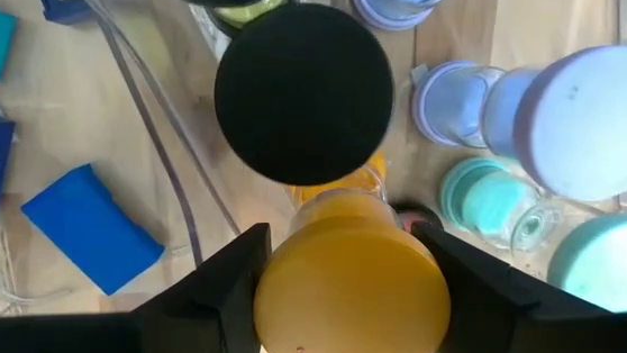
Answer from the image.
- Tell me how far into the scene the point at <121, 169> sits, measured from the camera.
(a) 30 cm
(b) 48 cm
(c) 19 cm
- c
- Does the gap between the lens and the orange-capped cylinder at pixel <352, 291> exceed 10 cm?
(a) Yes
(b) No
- b
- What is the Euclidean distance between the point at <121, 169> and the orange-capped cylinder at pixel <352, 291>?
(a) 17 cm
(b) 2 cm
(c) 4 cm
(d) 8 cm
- a
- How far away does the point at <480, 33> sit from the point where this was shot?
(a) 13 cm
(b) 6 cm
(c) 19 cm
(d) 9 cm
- c
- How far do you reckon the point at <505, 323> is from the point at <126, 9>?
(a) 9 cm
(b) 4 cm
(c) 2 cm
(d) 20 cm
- d
